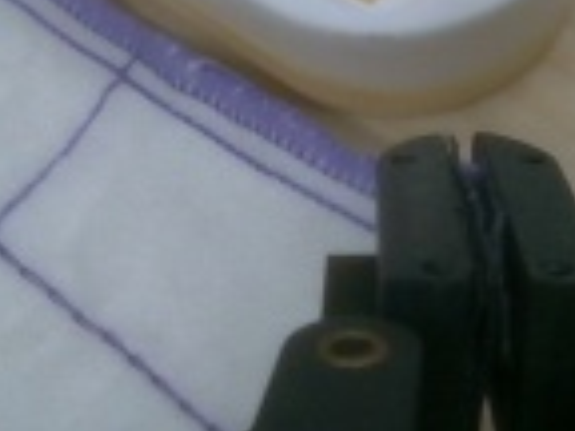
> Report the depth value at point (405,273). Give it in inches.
About 3.1 in
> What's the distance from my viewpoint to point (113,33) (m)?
About 0.166 m
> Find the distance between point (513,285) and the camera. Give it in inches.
About 3.2 in
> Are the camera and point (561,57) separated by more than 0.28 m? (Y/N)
N
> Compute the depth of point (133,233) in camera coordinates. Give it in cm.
About 14.9 cm
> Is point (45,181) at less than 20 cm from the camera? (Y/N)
Y
